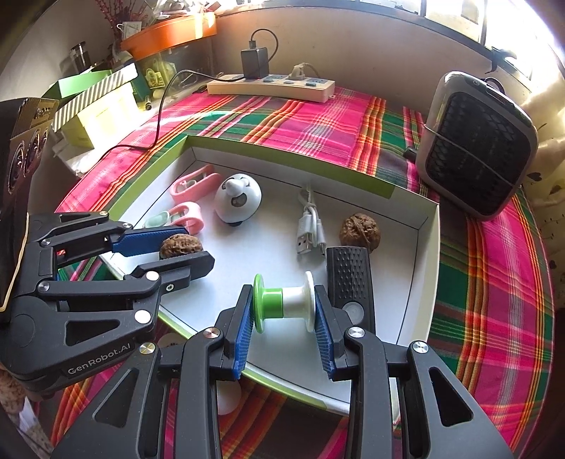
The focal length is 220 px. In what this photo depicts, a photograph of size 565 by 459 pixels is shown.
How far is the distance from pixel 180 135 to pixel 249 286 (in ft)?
0.866

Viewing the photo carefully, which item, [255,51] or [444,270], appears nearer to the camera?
[444,270]

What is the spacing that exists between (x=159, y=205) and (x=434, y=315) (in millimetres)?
252

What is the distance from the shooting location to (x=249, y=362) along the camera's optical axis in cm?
11.4

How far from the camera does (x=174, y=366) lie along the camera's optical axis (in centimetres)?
6.2

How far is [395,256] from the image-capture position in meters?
0.147

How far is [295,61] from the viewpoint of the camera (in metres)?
0.394

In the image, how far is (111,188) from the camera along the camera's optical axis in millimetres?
215

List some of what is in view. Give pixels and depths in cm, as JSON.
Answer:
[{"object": "black ribbed handle", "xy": [349, 282], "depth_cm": 11.6}]

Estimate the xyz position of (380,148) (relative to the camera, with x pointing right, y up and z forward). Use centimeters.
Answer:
(12.0, 10.8, 22.8)

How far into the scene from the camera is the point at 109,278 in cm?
14.6

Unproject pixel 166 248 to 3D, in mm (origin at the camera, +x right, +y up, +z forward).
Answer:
(-73, -7, 126)

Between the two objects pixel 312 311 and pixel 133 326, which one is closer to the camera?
pixel 133 326

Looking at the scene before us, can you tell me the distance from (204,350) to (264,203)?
0.132m

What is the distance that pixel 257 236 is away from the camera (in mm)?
162

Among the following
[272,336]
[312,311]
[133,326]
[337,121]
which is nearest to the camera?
[133,326]

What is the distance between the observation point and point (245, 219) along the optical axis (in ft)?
0.528

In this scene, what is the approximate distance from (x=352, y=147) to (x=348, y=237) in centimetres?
14.5
